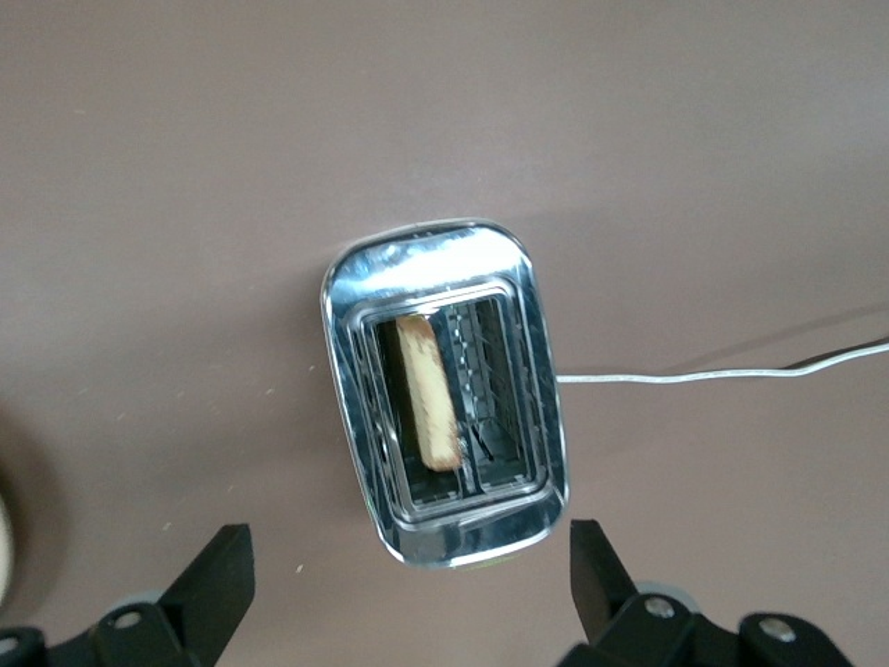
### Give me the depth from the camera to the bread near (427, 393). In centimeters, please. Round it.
37 centimeters

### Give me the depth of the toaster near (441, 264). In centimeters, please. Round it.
36 centimeters

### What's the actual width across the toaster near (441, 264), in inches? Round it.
6 inches

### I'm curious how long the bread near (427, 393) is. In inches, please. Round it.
4 inches

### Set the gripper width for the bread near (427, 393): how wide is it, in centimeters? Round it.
3 centimeters

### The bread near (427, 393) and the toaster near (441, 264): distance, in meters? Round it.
0.09 meters

